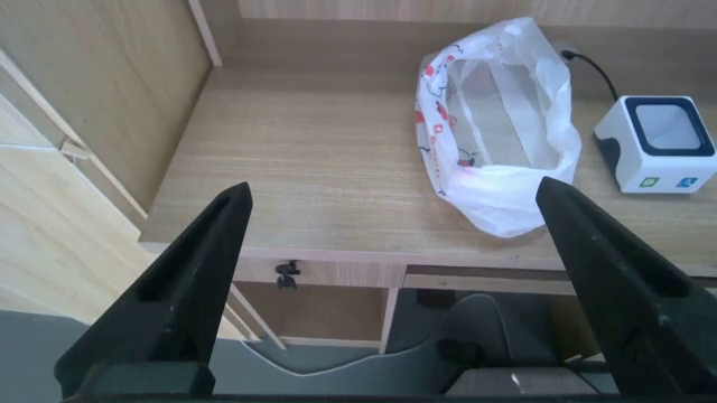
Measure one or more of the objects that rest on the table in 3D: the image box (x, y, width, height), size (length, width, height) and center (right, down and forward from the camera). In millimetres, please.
white plastic bag: [416, 18, 165, 219], [357, 206, 96], [180, -122, 492] mm

